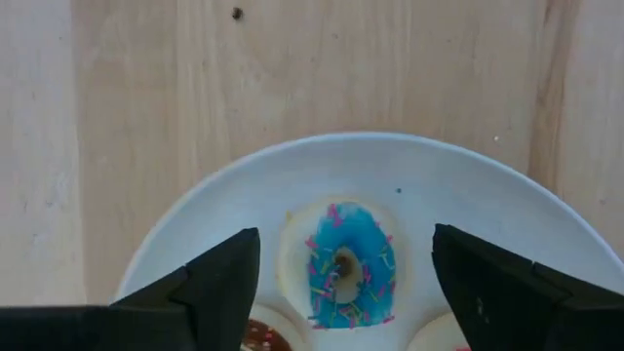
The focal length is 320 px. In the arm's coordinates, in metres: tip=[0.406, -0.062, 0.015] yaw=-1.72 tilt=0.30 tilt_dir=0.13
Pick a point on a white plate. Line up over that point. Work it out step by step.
White plate: pixel (468, 185)
Where the gripper would land: (343, 226)
Offset right in the image ~ 0.044 m
Offset up in the image ~ 0.017 m
Image right, in the arm's axes = (cos(yaw), sin(yaw)) = (cos(-1.72), sin(-1.72)) = (-0.149, -0.989)
Image up, in the arm's axes = (-sin(yaw), cos(yaw)) = (0.989, -0.149)
Move = offset right * image right + offset up * image up = 0.044 * (-0.149, -0.989) + 0.017 * (0.989, -0.149) = (0.010, -0.046) m
New position = tip + move = (0.406, -0.062) + (0.010, -0.046) = (0.416, -0.108) m
Distance to move = sqrt(0.010**2 + (-0.046)**2) = 0.047 m
Lined up before the move (within 0.02 m)? 0.047 >= 0.02, so no
